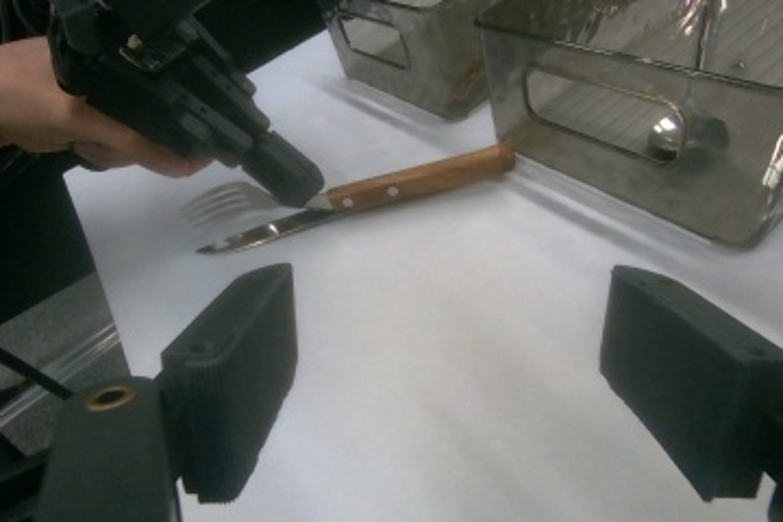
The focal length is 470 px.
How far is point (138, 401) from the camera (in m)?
0.063
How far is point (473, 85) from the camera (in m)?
0.310
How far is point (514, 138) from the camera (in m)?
0.270
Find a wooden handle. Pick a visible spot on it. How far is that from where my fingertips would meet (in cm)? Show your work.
Where the fingertips would meet: at (443, 297), depth ≈ 11.2 cm
Wooden handle: at (425, 179), depth ≈ 27.3 cm
Ahead = object depth - fingertip depth = 27.3 - 11.2 = 16.1 cm
Right of the fingertips ≈ 0.3 cm
Down from the fingertips ≈ -5.6 cm
Total distance = √(ahead² + right² + down²) = √(16.1² + 0.3² + (-5.6)²) = 17.0 cm
